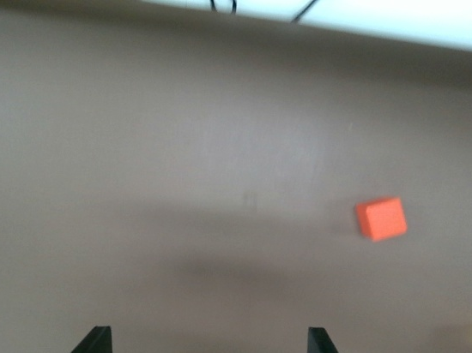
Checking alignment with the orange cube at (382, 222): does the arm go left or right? right
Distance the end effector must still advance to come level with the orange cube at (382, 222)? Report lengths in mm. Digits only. 313
